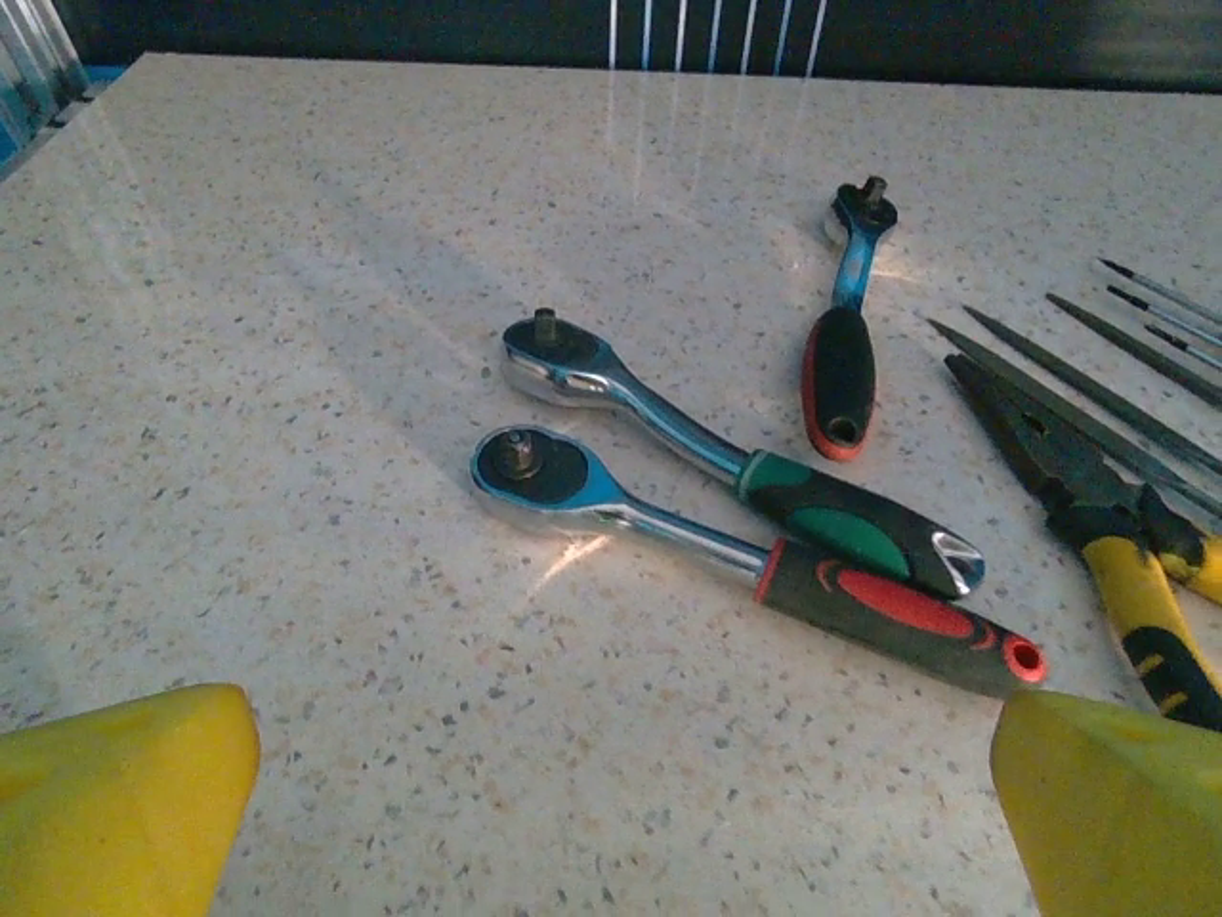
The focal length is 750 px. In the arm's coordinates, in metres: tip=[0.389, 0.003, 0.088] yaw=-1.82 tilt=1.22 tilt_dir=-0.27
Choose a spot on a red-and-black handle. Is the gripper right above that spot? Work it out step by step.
Red-and-black handle: pixel (808, 583)
Spot straight below the gripper: (603, 883)
Offset right in the image ≈ 0.048 m
Offset up in the image ≈ 0.061 m
Image right, in the arm's axes = (cos(yaw), sin(yaw)) = (cos(-1.82), sin(-1.82)) = (-0.247, -0.969)
Image up, in the arm's axes = (-sin(yaw), cos(yaw)) = (0.969, -0.247)
Move = offset right * image right + offset up * image up = 0.048 * (-0.247, -0.969) + 0.061 * (0.969, -0.247) = (0.047, -0.062) m
Goal = tip + move = (0.389, 0.003) + (0.047, -0.062) = (0.436, -0.059) m
Distance to move = sqrt(0.047^2 + (-0.062)^2) = 0.078 m
Lined up (within 0.02 m)? 0.078 >= 0.02, so no
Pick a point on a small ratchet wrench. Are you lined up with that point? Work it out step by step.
Small ratchet wrench: pixel (537, 478)
Spot straight below the gripper: (603, 883)
Offset right in the image ≈ -0.020 m
Offset up in the image ≈ 0.093 m
Image right, in the arm's axes = (cos(yaw), sin(yaw)) = (cos(-1.82), sin(-1.82)) = (-0.247, -0.969)
Image up, in the arm's axes = (-sin(yaw), cos(yaw)) = (0.969, -0.247)
Move = offset right * image right + offset up * image up = -0.020 * (-0.247, -0.969) + 0.093 * (0.969, -0.247) = (0.095, -0.004) m
Goal = tip + move = (0.389, 0.003) + (0.095, -0.004) = (0.484, -0.001) m
Distance to move = sqrt(0.095^2 + (-0.004)^2) = 0.095 m
Lined up (within 0.02 m)? 0.095 >= 0.02, so no
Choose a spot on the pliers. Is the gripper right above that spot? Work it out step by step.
Pliers: pixel (1135, 543)
Spot straight below the gripper: (603, 883)
Offset right in the image ≈ 0.136 m
Offset up in the image ≈ 0.076 m
Image right, in the arm's axes = (cos(yaw), sin(yaw)) = (cos(-1.82), sin(-1.82)) = (-0.247, -0.969)
Image up, in the arm's axes = (-sin(yaw), cos(yaw)) = (0.969, -0.247)
Move = offset right * image right + offset up * image up = 0.136 * (-0.247, -0.969) + 0.076 * (0.969, -0.247) = (0.040, -0.151) m
Goal = tip + move = (0.389, 0.003) + (0.040, -0.151) = (0.429, -0.148) m
Distance to move = sqrt(0.040^2 + (-0.151)^2) = 0.156 m
Lined up (within 0.02 m)? 0.156 >= 0.02, so no
